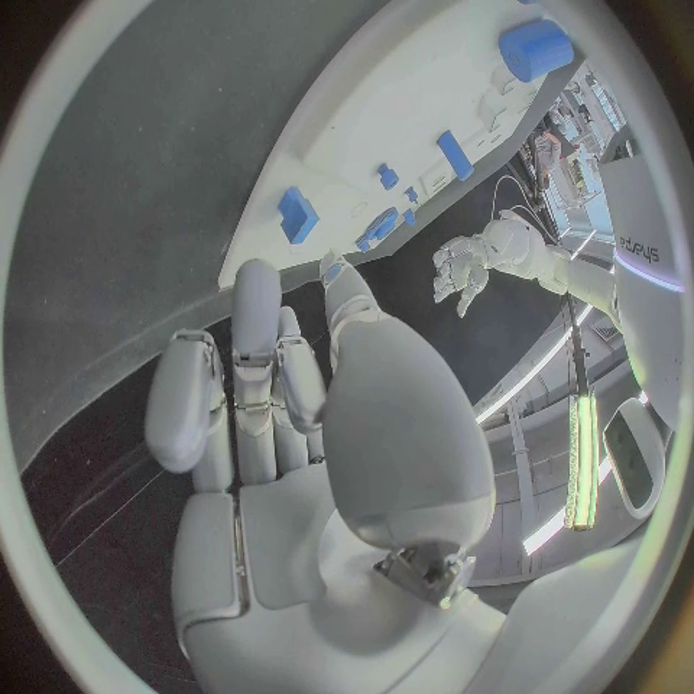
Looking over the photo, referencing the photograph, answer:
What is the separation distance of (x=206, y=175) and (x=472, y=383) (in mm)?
1672

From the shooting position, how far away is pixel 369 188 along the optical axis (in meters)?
0.161

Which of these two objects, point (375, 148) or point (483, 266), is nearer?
point (375, 148)

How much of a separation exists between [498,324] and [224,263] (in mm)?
1611

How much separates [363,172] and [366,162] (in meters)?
0.013

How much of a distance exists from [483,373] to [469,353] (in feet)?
0.651

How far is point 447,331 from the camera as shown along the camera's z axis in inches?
49.34

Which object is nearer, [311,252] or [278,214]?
[278,214]

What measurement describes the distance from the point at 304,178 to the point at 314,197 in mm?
28

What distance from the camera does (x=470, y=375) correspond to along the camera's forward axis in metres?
1.288

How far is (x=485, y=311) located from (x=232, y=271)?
4.967 feet

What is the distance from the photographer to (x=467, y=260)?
32.3 centimetres

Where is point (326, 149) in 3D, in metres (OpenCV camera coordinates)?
(-0.007, -0.083, 0.083)

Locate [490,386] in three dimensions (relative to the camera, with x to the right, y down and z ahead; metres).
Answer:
(1.190, 0.256, 1.256)

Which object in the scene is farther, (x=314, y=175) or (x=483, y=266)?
(x=483, y=266)

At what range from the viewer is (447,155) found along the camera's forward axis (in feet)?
0.396

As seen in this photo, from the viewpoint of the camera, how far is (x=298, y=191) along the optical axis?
11.2 cm

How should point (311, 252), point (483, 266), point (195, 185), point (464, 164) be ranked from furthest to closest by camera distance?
point (483, 266) > point (311, 252) > point (464, 164) > point (195, 185)

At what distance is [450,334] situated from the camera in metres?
1.254

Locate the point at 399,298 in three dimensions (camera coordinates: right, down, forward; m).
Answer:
(0.403, -0.258, 1.263)

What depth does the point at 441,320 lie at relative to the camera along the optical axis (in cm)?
124.3

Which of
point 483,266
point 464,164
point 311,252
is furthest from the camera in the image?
point 483,266

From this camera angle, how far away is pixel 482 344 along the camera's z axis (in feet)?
3.981
